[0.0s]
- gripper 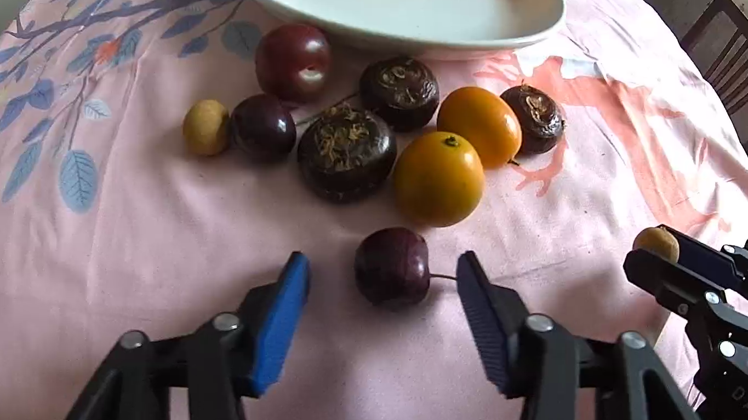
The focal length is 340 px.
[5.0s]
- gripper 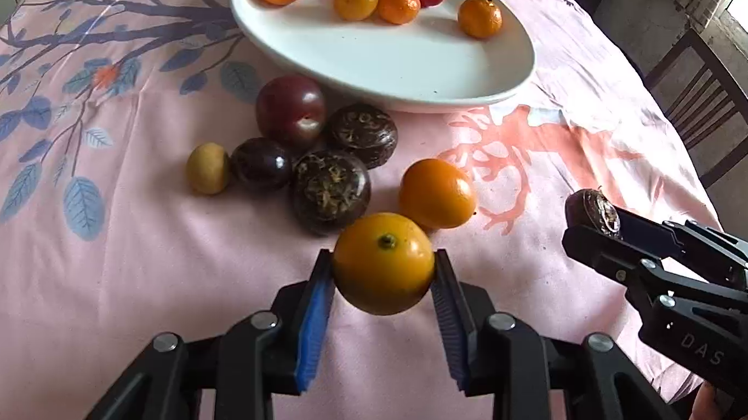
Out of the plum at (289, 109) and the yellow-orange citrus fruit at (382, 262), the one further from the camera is the plum.
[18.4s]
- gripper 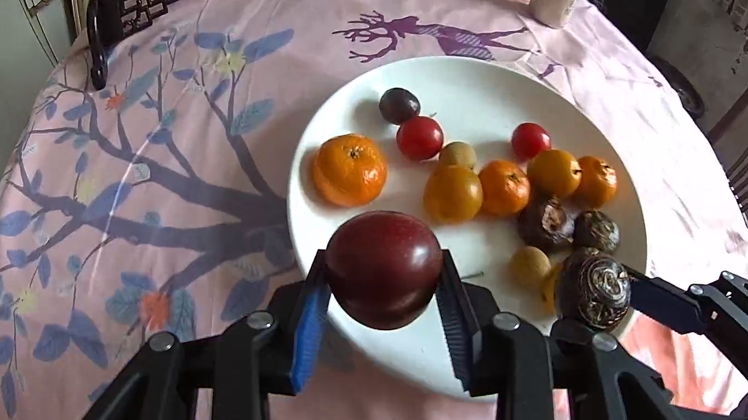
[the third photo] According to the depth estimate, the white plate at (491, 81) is 273 millimeters from the camera.
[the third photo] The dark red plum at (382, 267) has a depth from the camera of 94 millimeters.
